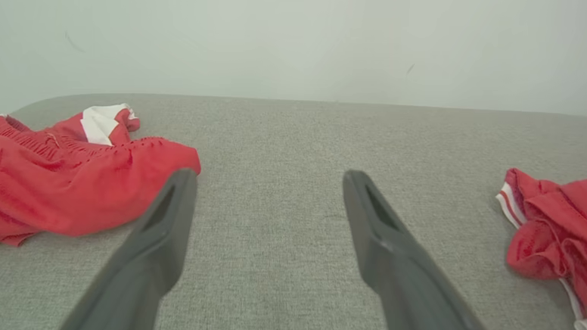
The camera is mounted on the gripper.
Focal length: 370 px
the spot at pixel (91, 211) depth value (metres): 0.222
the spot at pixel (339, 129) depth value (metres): 0.397
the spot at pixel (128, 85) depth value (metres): 0.623
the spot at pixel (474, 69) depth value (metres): 0.671
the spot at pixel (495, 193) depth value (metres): 0.317
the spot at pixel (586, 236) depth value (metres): 0.226
